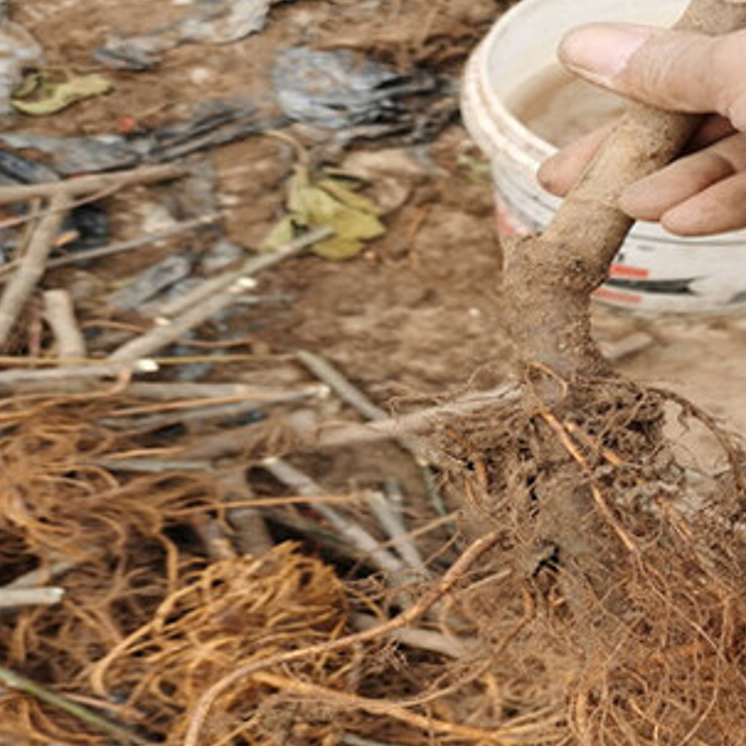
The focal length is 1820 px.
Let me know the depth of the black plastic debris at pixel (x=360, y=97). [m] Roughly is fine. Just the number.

1.36

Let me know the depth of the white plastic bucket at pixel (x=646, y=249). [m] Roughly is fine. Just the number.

1.15

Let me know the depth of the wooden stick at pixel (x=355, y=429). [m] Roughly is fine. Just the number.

1.10

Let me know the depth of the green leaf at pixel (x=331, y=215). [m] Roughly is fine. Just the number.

1.28

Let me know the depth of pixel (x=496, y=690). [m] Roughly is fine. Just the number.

1.04

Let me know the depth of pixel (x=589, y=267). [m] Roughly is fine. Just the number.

0.88

